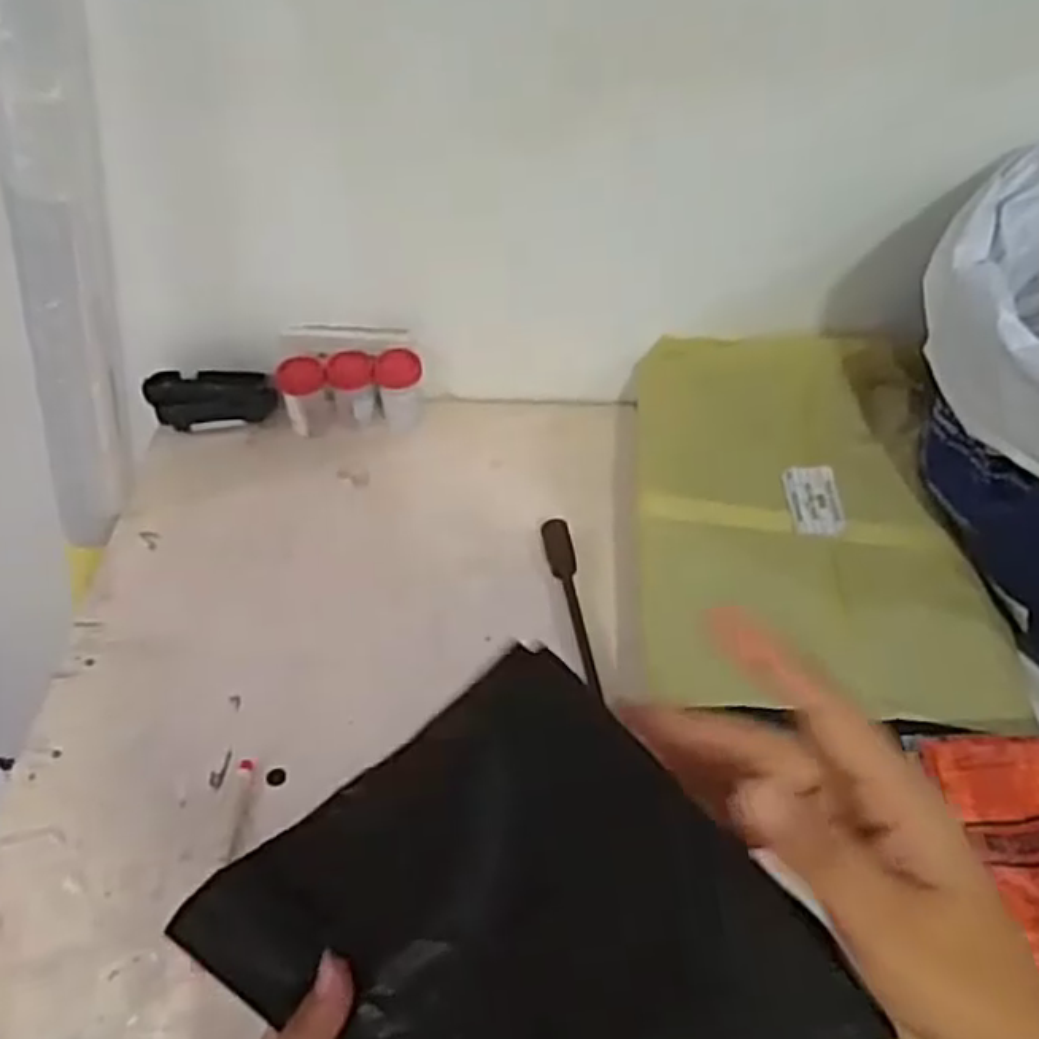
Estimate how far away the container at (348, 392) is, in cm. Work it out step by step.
Edge pixels: (349, 350), (354, 425)
Physical size ≈ 7.1 cm
Size in the image = √((354 − 349)² + (425 − 350)²) = 75 px
Focal length ≈ 970 px
Distance = focal length × physical size / size in the image = 970 × 7.1 / 75 = 91.8 cm
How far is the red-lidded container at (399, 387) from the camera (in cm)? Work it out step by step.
Edge pixels: (398, 346), (398, 429)
Physical size ≈ 7.8 cm
Size in the image = 429 − 346 = 83 px
Distance = focal length × physical size / size in the image = 970 × 7.8 / 83 = 91.2 cm
